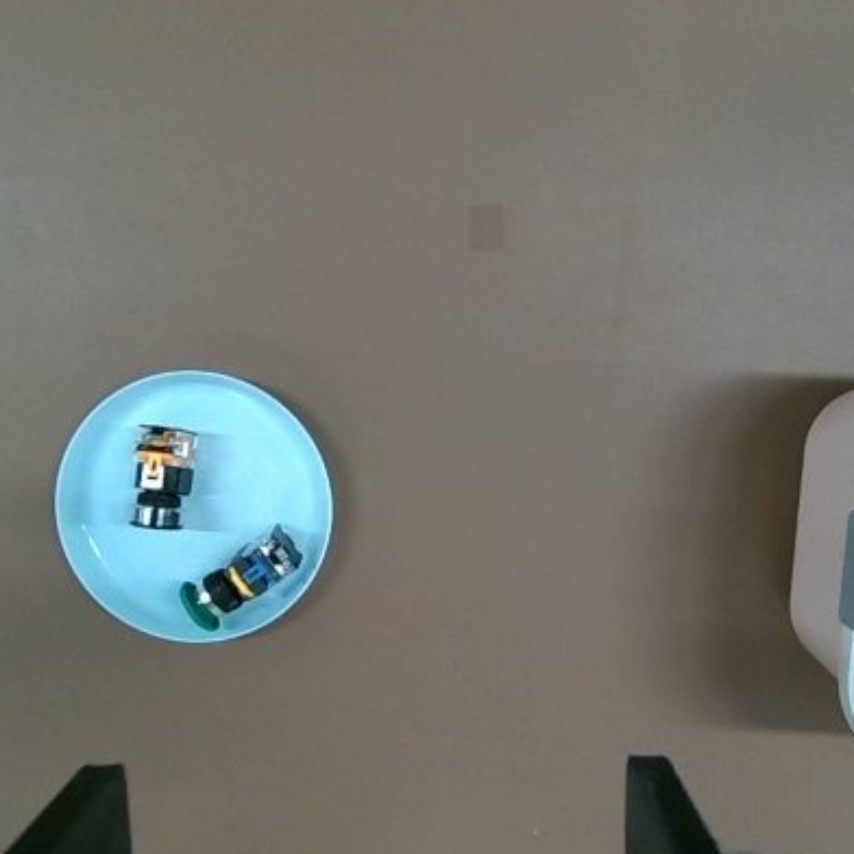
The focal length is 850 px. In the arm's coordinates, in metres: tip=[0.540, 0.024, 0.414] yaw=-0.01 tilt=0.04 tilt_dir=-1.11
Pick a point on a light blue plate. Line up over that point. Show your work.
Light blue plate: pixel (262, 473)
Spot straight below the gripper: (410, 475)
Gap right in the image ≈ -0.101 m
Gap up in the image ≈ 0.003 m
Image right, in the arm's axes = (cos(yaw), sin(yaw)) = (cos(-0.01), sin(-0.01)) = (1.000, -0.010)
Image up, in the arm's axes = (-sin(yaw), cos(yaw)) = (0.010, 1.000)
Move = gap right × image right + gap up × image up = -0.101 × (1.000, -0.010) + 0.003 × (0.010, 1.000) = (-0.101, 0.004) m
Goal = tip + move = (0.540, 0.024) + (-0.101, 0.004) = (0.439, 0.028) m
Length of the move = √((-0.101)² + 0.004²) = 0.101 m
Lined up before the move (within 0.02 m)? 0.101 ≥ 0.02, so no
